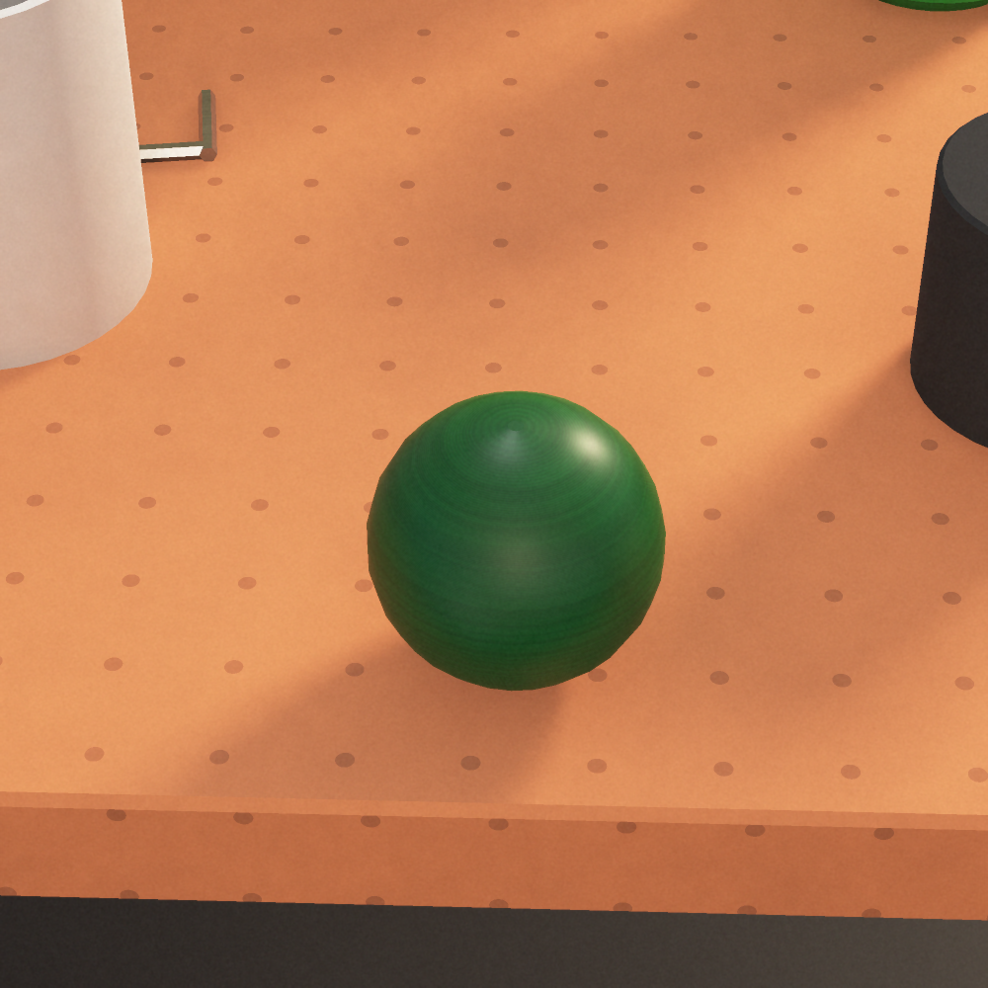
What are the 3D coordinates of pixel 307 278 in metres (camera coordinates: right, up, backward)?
(-0.044, 0.051, -0.578)

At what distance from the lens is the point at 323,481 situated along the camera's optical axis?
524 millimetres

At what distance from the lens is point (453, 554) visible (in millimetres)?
442

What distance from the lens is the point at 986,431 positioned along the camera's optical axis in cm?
52.7

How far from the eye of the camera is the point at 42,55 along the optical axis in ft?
1.671

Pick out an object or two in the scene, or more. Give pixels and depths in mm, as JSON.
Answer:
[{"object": "ball", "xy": [516, 540], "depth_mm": 440}]

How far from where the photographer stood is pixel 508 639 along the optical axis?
17.56 inches

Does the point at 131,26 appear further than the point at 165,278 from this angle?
Yes

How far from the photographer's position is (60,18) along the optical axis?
508 mm

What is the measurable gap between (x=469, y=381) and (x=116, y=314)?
0.275 ft

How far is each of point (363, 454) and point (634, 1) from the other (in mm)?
200

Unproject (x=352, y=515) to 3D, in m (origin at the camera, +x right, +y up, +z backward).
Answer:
(-0.030, -0.004, -0.516)

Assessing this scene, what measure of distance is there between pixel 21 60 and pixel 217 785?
157 millimetres

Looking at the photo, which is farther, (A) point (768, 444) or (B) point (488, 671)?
(A) point (768, 444)

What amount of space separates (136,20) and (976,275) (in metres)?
0.265

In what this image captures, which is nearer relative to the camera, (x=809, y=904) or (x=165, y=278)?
(x=809, y=904)

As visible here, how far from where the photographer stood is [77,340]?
0.557 metres

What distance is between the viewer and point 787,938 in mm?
1433
